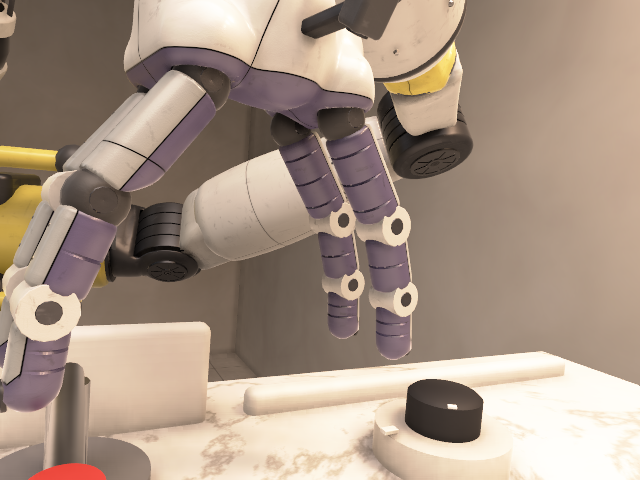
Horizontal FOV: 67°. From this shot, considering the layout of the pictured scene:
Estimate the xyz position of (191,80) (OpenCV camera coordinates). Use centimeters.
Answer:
(-6.3, -7.8, 23.8)

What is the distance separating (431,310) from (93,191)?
4.786 ft

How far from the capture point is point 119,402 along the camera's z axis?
42.7 centimetres

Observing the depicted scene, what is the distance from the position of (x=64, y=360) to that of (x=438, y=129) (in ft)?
1.807

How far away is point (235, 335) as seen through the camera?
3456mm

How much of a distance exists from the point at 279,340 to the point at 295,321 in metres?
0.253

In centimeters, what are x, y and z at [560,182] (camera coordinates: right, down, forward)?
(58.2, -13.9, 117.1)

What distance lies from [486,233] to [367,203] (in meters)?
1.145

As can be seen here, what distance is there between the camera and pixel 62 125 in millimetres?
2855

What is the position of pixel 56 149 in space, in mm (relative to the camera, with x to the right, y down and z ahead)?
(-1554, -534, 2853)

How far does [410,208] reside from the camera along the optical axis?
5.565 feet

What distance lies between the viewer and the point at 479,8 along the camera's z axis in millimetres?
1435

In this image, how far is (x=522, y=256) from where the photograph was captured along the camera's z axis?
4.140 ft

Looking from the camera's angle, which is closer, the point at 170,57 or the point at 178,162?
the point at 170,57

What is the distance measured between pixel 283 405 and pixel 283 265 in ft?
7.294

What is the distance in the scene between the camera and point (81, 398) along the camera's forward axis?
0.287 m

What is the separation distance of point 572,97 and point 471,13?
0.489 m

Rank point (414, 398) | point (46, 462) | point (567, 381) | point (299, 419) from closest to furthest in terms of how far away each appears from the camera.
point (46, 462) < point (414, 398) < point (299, 419) < point (567, 381)

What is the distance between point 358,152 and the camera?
307 mm

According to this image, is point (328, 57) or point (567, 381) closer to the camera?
point (328, 57)

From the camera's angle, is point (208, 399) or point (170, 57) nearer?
point (170, 57)

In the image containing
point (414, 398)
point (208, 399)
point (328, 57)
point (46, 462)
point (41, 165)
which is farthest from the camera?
point (41, 165)

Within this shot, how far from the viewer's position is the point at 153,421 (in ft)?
1.449
